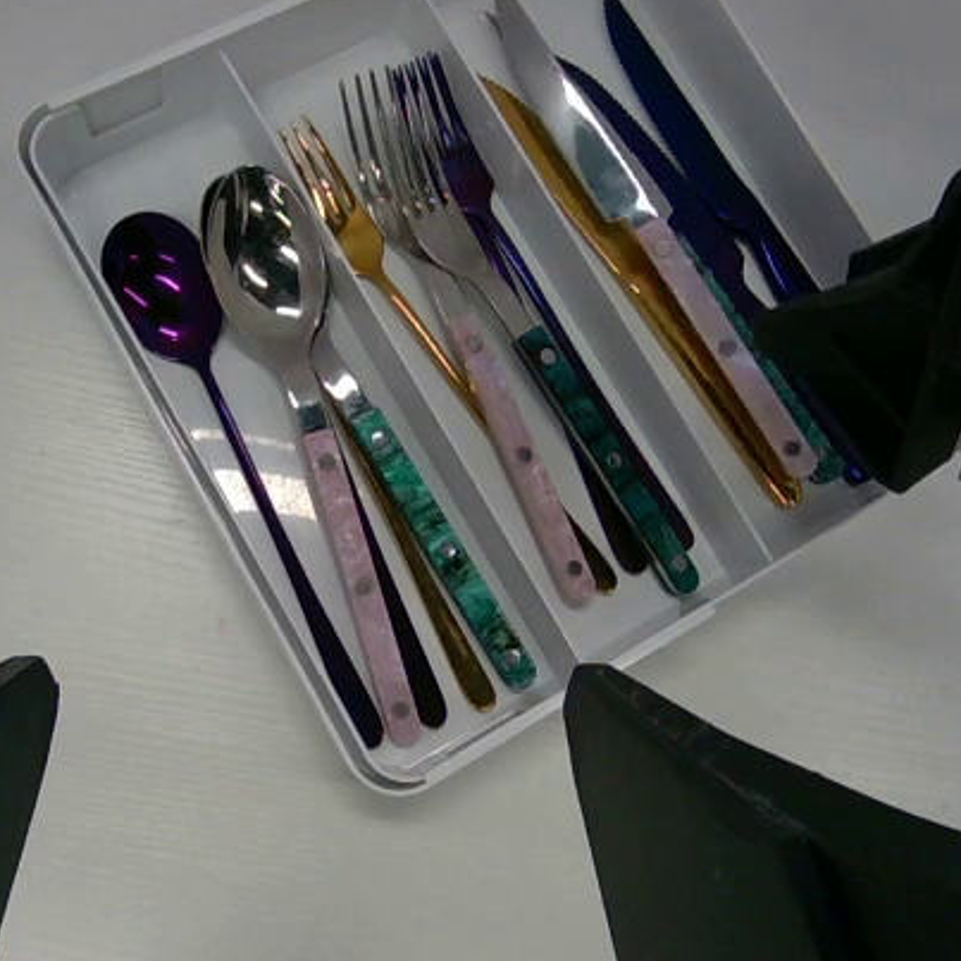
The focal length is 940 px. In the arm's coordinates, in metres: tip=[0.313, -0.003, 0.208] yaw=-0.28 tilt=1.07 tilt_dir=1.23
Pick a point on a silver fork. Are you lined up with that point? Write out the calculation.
Silver fork: at (382, 165)
Going straight down, the gripper lands at: (275, 716)
Gap right in the picture ≈ 0.036 m
Gap up in the picture ≈ 0.211 m
Picture right, in the arm's axes = (cos(yaw), sin(yaw)) = (cos(-0.28), sin(-0.28)) = (0.961, -0.276)
Picture up, in the arm's axes = (-sin(yaw), cos(yaw)) = (0.276, 0.961)
Move = gap right × picture right + gap up × picture up = 0.036 × (0.961, -0.276) + 0.211 × (0.276, 0.961) = (0.093, 0.193) m
New position = tip + move = (0.313, -0.003) + (0.093, 0.193) = (0.406, 0.190) m
Distance to move = √(0.093² + 0.193²) = 0.214 m
Lined up (within 0.02 m)? 0.214 ≥ 0.02, so no
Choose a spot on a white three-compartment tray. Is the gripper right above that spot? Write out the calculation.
White three-compartment tray: at (132, 141)
Going straight down, the gripper lands at: (275, 716)
Gap right in the picture ≈ -0.060 m
Gap up in the picture ≈ 0.217 m
Picture right, in the arm's axes = (cos(yaw), sin(yaw)) = (cos(-0.28), sin(-0.28)) = (0.961, -0.276)
Picture up, in the arm's axes = (-sin(yaw), cos(yaw)) = (0.276, 0.961)
Move = gap right × picture right + gap up × picture up = -0.060 × (0.961, -0.276) + 0.217 × (0.276, 0.961) = (0.002, 0.225) m
New position = tip + move = (0.313, -0.003) + (0.002, 0.225) = (0.315, 0.222) m
Distance to move = √(0.002² + 0.225²) = 0.225 m
Lined up (within 0.02 m)? 0.225 ≥ 0.02, so no
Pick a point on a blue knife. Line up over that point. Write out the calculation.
Blue knife: at (730, 201)
Going straight down, the gripper lands at: (275, 716)
Gap right in the picture ≈ 0.180 m
Gap up in the picture ≈ 0.208 m
Picture right, in the arm's axes = (cos(yaw), sin(yaw)) = (cos(-0.28), sin(-0.28)) = (0.961, -0.276)
Picture up, in the arm's axes = (-sin(yaw), cos(yaw)) = (0.276, 0.961)
Move = gap right × picture right + gap up × picture up = 0.180 × (0.961, -0.276) + 0.208 × (0.276, 0.961) = (0.230, 0.150) m
New position = tip + move = (0.313, -0.003) + (0.230, 0.150) = (0.543, 0.147) m
Distance to move = √(0.230² + 0.150²) = 0.275 m
Lined up before moving (within 0.02 m)? 0.275 ≥ 0.02, so no
